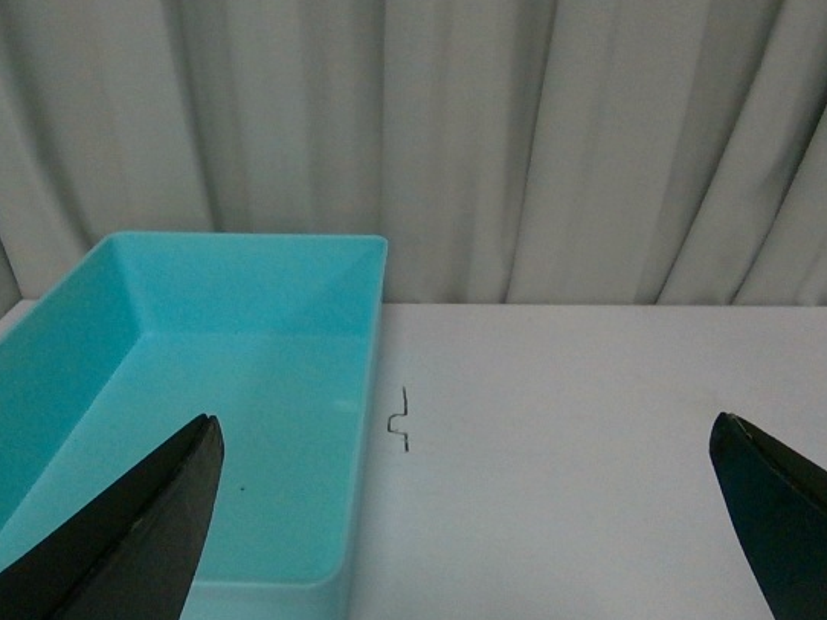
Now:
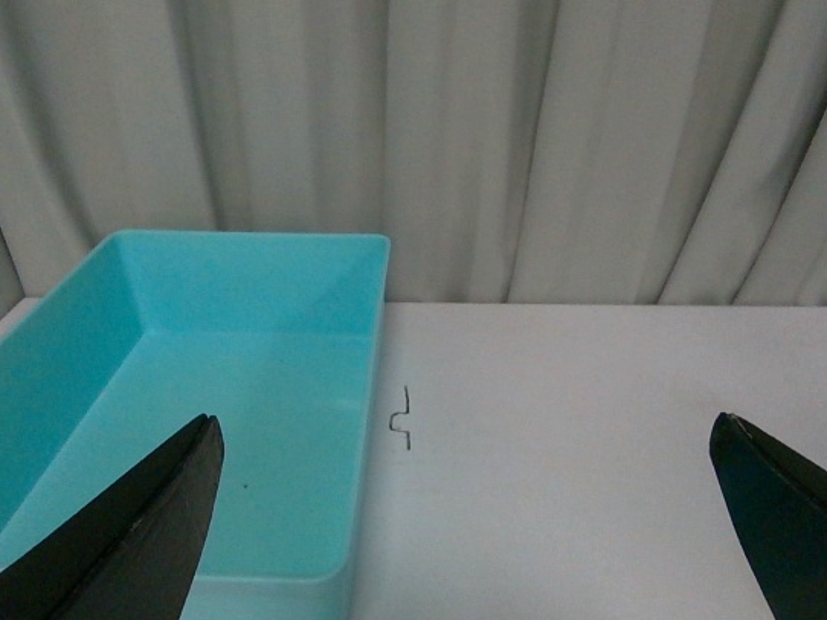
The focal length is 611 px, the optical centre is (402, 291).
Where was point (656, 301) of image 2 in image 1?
[655, 301]
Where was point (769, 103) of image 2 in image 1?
[768, 101]
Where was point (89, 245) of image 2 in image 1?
[86, 247]
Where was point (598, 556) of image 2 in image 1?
[598, 558]
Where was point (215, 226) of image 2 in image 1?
[213, 228]
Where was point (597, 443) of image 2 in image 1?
[596, 444]
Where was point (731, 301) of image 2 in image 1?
[731, 301]
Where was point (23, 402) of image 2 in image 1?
[19, 405]
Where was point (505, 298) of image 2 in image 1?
[504, 299]
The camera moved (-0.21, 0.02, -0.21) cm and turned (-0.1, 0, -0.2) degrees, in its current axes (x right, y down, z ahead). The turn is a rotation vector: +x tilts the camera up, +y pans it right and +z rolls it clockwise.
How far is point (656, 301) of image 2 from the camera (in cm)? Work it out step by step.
In image 1: (655, 301)
Lens distortion: small
With the camera's turn undone = (655, 301) rotated by (0.1, 0, 0.2) degrees = (655, 301)
Disparity in x = 655 - 656 = -1 px, too small to triangulate
Depth ≈ 61.9 cm
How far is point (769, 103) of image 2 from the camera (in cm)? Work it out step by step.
In image 1: (768, 101)
Lens distortion: small
With the camera's turn undone = (768, 101) rotated by (0.1, 0, 0.2) degrees = (769, 101)
Disparity in y = 101 - 103 = -2 px, too small to triangulate
Depth ≈ 48.8 cm
